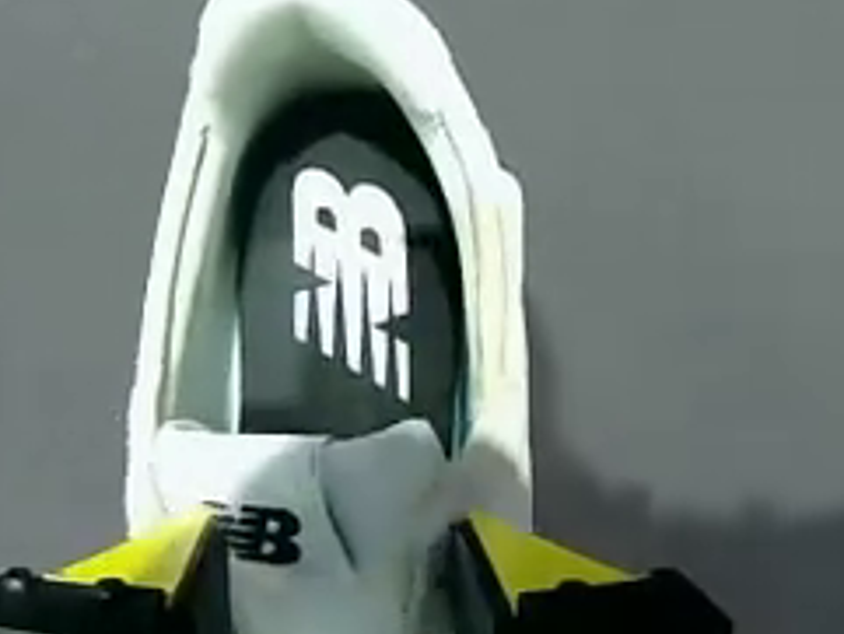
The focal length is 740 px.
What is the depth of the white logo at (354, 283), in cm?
19.5
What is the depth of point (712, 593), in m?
0.201
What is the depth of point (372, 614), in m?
0.117
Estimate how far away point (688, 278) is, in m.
0.228
